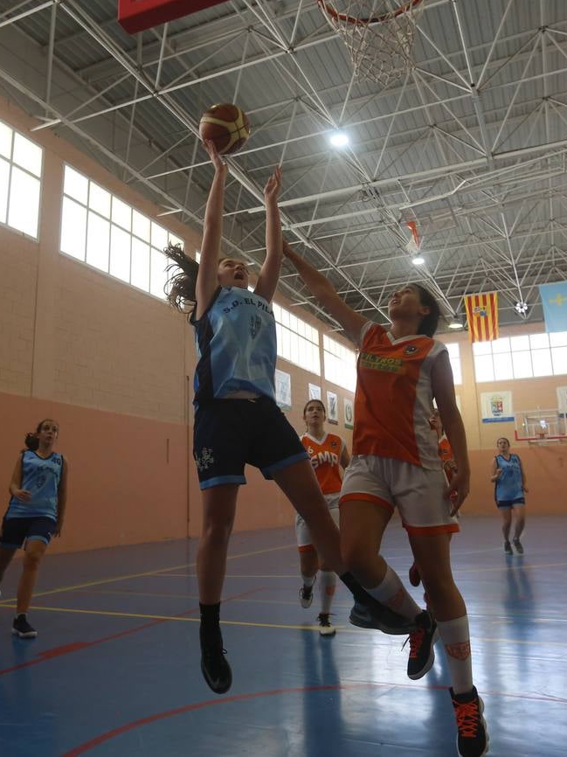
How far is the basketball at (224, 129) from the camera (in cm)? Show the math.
Edge pixels: (224, 103), (224, 155)
True span ≈ 27.6 cm
Span in the image = 155 - 103 = 52 px
Focal length ≈ 640 px
Distance from the camera = focal length · true span / span in the image = 640 · 27.6 / 52 = 339.7 cm
